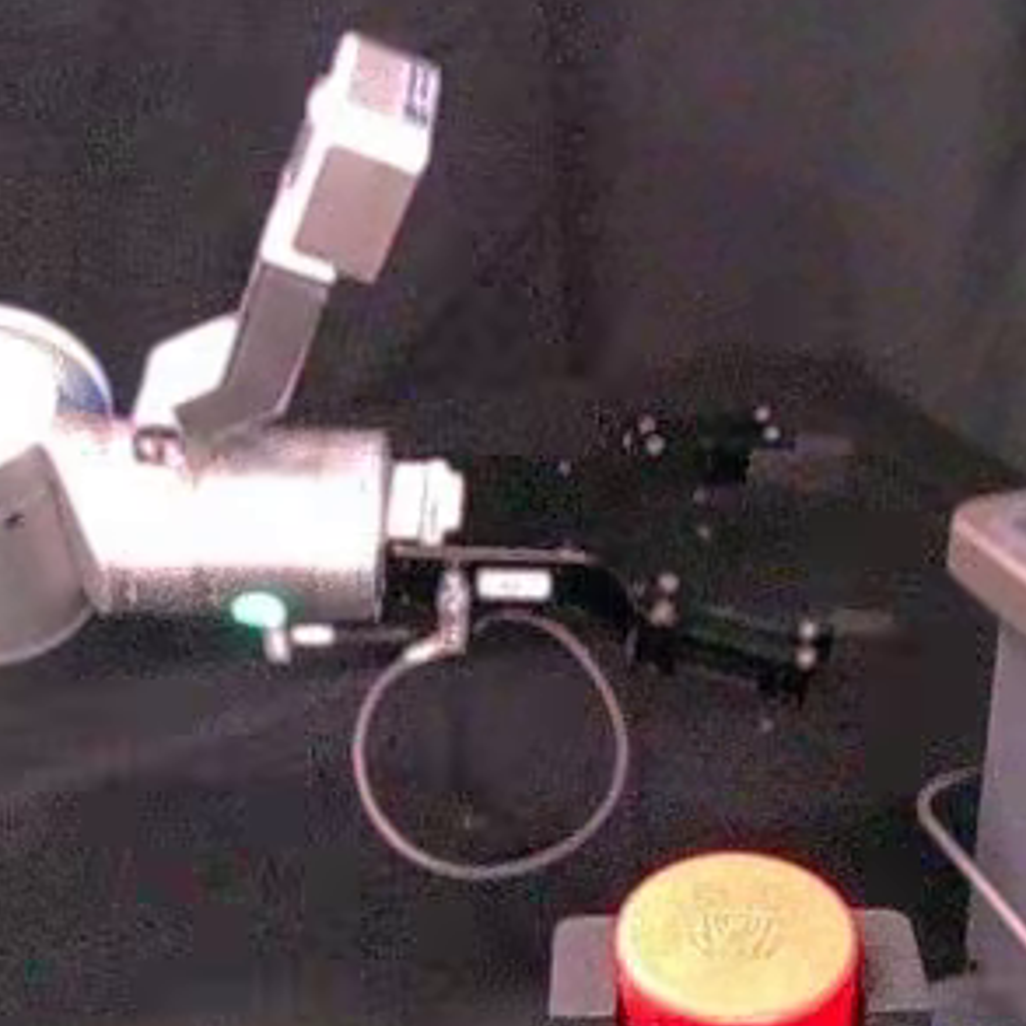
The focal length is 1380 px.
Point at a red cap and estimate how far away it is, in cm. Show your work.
Pixel: (737, 1006)
Edges: (618, 1006), (863, 1006)
Apparent size = 863 - 618 = 245 px
Actual size: about 2.5 cm
Depth = focal length * actual size / apparent size = 1380 * 2.5 / 245 = 14.1 cm
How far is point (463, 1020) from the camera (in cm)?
38.9
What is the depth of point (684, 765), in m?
0.495
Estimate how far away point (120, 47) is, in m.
0.726
